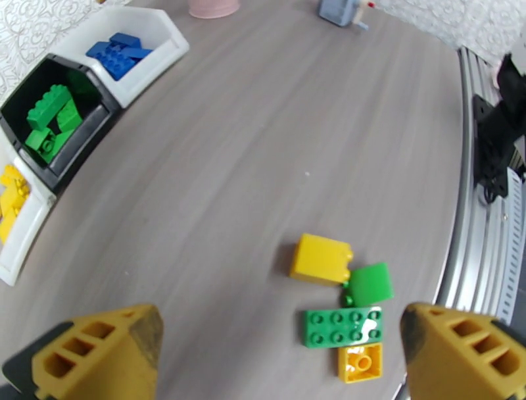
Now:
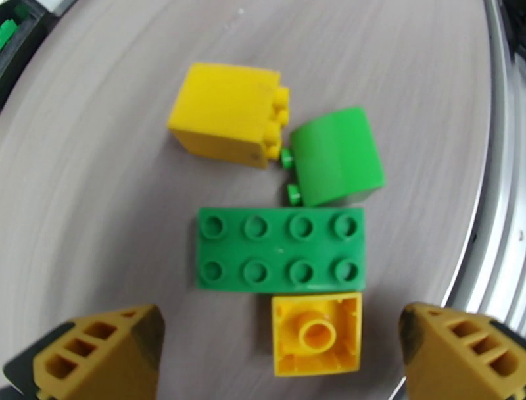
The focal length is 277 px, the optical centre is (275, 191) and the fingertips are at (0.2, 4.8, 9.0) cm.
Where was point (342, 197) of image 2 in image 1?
[373, 303]
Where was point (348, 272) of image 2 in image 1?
[376, 333]
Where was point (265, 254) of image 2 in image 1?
[341, 329]
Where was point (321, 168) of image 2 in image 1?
[365, 291]
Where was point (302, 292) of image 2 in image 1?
[357, 344]
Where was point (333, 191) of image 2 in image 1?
[369, 300]
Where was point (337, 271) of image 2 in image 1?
[372, 333]
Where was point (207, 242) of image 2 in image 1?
[315, 325]
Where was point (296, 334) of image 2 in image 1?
[354, 362]
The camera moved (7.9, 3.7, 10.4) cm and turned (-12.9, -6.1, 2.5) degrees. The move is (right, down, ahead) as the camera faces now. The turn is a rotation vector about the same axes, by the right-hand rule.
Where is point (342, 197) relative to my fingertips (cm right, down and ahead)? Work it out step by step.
Same point in image 1: (373, 303)
Lens distortion: too large to triangulate
Estimated depth: about 9.3 cm
Right of the camera = (x - centre x) * depth / focal length = (342 - 275) * 9.3 / 277 = 2.2 cm
Down from the camera = (y - centre y) * depth / focal length = (197 - 191) * 9.3 / 277 = 0.2 cm
From the fingertips = (right, down, depth) - fingertips = (2.2, 0.2, 9.3) - (0.2, 4.8, 9.0) = (2.0, -4.6, 0.3) cm
Between the fingers? no
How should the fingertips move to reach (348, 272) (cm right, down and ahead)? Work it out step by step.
Same point in image 1: (376, 333)
Lens distortion: too large to triangulate
Estimated depth: about 9.2 cm
Right of the camera: about 2.6 cm
Down from the camera: about 2.9 cm
From the fingertips = (right, down, depth) - fingertips = (2.6, 2.9, 9.2) - (0.2, 4.8, 9.0) = (2.4, -1.9, 0.2) cm
Between the fingers? maybe
